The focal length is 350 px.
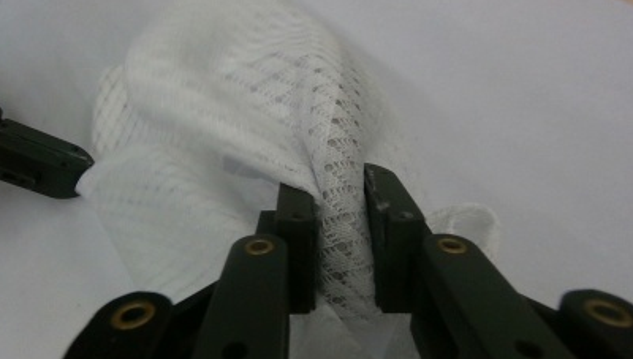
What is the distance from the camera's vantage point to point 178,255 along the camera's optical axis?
0.14 metres

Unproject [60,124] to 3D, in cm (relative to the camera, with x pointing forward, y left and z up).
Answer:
(20.0, 14.9, 3.2)

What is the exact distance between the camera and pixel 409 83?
186 millimetres

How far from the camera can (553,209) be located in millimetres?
150

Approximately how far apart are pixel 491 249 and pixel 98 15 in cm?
28.3

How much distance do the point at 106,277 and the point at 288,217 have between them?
5.00 inches

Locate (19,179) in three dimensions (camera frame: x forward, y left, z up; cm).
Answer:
(15.6, 13.6, 0.0)

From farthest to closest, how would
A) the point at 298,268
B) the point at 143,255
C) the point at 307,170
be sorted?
the point at 143,255
the point at 307,170
the point at 298,268

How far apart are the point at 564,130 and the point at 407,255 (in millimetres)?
136

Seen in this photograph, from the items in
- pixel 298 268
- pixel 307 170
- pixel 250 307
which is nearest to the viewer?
pixel 250 307

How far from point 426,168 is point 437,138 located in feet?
0.06

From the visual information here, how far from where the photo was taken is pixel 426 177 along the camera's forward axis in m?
0.16

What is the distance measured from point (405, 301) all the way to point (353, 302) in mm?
18

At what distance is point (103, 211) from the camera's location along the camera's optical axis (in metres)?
0.15

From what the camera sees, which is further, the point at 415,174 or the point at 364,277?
the point at 415,174

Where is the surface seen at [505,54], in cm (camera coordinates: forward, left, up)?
(18.5, -10.2, 6.8)

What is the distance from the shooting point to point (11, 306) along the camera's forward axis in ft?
0.53

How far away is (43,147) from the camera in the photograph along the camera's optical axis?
156 mm

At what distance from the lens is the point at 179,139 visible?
0.497ft

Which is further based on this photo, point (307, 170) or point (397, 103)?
point (397, 103)

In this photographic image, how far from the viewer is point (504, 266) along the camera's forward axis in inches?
5.64

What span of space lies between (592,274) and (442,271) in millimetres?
115

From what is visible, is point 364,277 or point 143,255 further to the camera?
point 143,255
